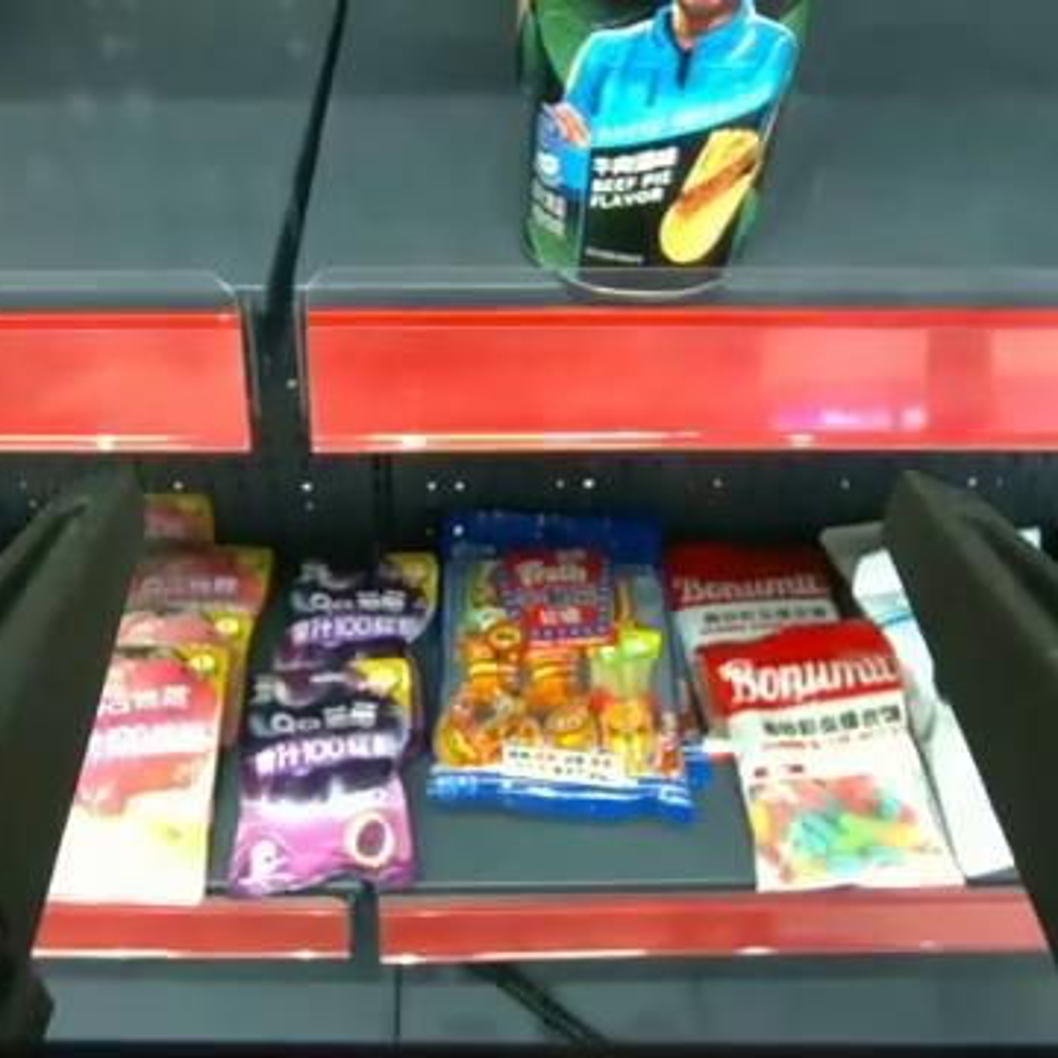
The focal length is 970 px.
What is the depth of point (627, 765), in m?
0.60
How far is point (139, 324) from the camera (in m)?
0.27
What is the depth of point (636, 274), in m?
0.26
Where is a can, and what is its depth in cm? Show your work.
Position in the image: (656, 77)
Edges: (533, 148), (765, 148)
Size in the image = 765 - 533 = 232 px
Real size ~ 5.9 cm
Distance = focal length * real size / size in the image = 970 * 5.9 / 232 = 24.7 cm
